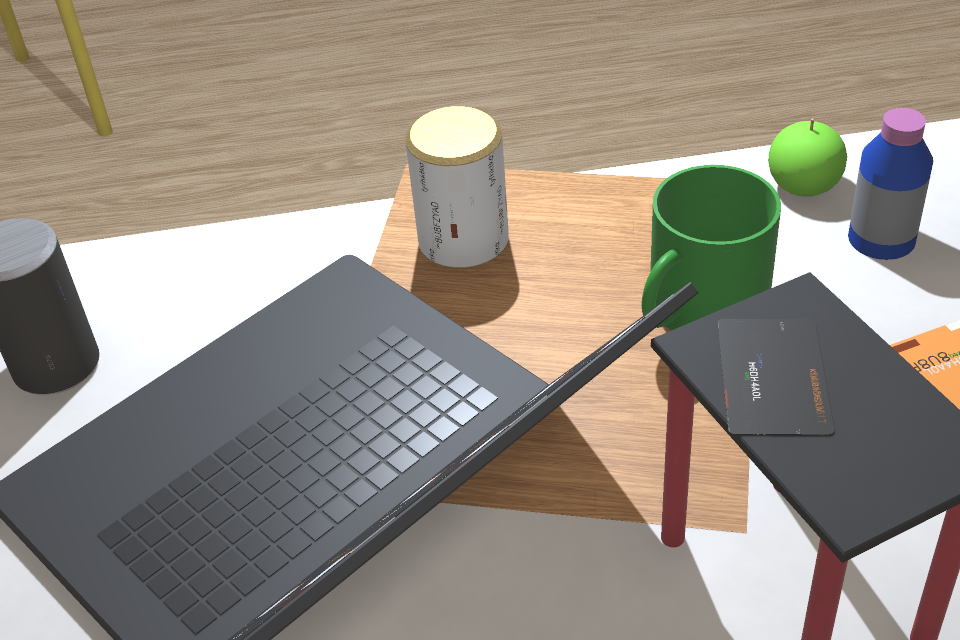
Operator: Camera distance of the bottle @ (891, 187) in centimetres?
Robot: 97.6 cm
Operator: Is point (477, 487) at a shallower depth than point (70, 262)?
Robot: yes
Operator: I need the actual distance from the laptop @ (280, 458) to the bottle @ (891, 187), not the on-screen one. I need it in centimetres.
Robot: 49.0 cm
Operator: By what amount is the can @ (458, 186) deeper than point (953, 584) in centimetres?
Robot: 25.5 cm
Operator: What's the camera's distance to point (124, 503) in centimetres?
Robot: 88.1 cm
Operator: Point (400, 156) vs point (531, 462): is the first one nearer the camera?
Robot: no
Operator: Estimate depth: the laptop @ (280, 458). I need it in centimetres.
Robot: 89.9 cm
